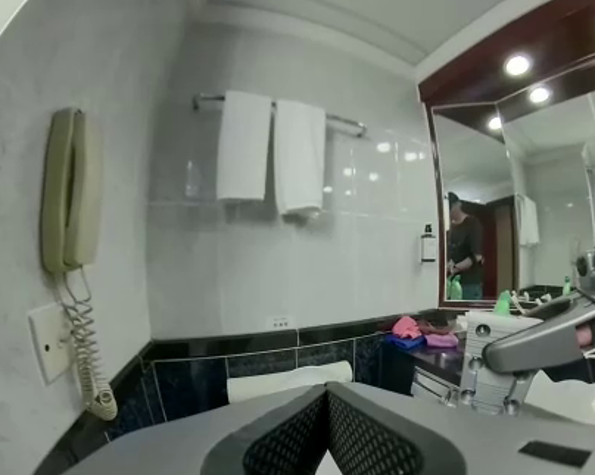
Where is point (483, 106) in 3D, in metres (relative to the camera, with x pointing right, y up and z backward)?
(0.931, 0.722, -0.862)

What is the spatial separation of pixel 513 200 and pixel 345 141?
0.833m

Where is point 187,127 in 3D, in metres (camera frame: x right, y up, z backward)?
(-0.348, 0.355, -0.657)

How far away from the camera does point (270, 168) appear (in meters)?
0.704

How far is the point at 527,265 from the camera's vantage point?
69.5 cm

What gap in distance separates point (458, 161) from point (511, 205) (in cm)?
33.5

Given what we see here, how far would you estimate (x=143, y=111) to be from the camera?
0.500 m

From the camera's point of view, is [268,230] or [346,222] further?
[346,222]

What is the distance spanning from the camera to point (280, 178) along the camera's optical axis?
0.648 meters

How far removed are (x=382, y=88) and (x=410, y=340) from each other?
1.115m

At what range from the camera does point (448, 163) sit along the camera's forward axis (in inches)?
37.49

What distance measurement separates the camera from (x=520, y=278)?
2.300 ft

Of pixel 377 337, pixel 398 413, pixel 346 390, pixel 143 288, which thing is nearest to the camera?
pixel 398 413

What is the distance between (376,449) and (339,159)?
846 mm

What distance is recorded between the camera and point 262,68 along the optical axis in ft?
2.487

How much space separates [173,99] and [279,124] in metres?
0.371

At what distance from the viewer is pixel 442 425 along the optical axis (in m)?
0.049

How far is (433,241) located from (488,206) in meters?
0.380

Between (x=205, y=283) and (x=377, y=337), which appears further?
(x=377, y=337)

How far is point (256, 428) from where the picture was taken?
0.060 metres

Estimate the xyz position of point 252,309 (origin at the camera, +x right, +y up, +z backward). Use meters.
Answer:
(-0.140, -0.218, -0.652)

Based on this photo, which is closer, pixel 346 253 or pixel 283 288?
pixel 283 288

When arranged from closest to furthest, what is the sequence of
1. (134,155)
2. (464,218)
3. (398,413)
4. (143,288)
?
1. (398,413)
2. (134,155)
3. (143,288)
4. (464,218)
